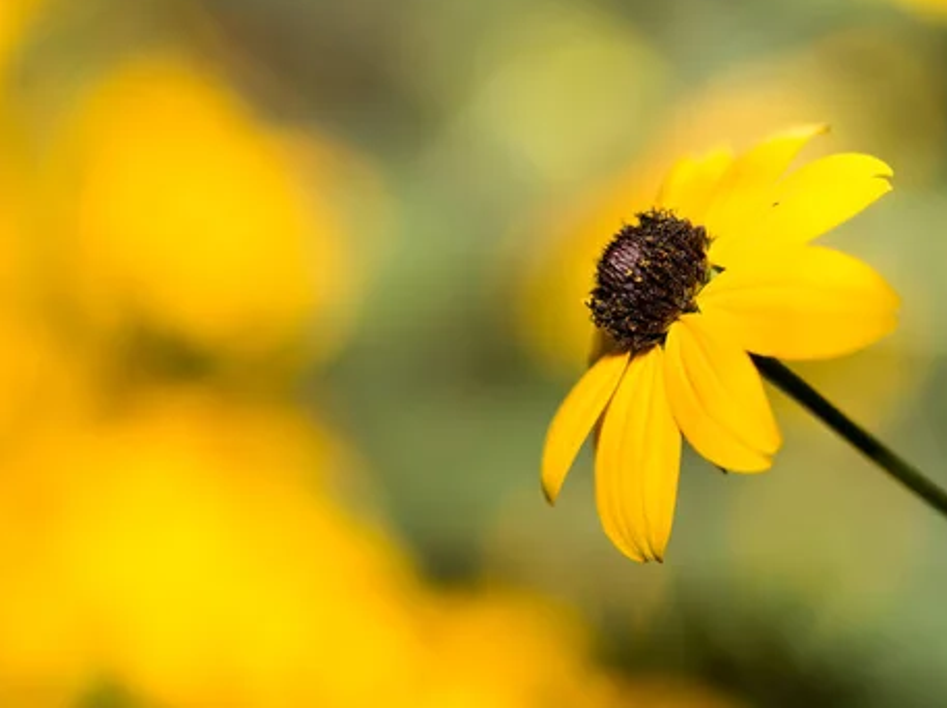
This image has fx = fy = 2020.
the flower head at 715,321 range from camera: 21 cm
the flower disc floret at 649,280 depth: 21 cm
camera depth of the yellow petal at 639,462: 20 cm
pixel 624,295 distance from lens: 22 cm
straight-line distance the flower head at 715,321 to the flower disc floret at 649,280: 1 cm
